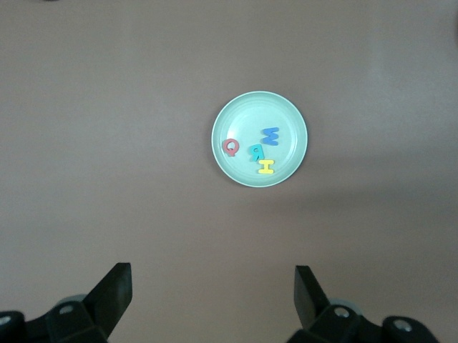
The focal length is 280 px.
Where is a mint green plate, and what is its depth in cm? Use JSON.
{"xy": [253, 112], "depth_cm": 59.2}
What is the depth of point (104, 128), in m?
0.61
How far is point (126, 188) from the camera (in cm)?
62.3
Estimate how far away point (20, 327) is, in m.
0.10
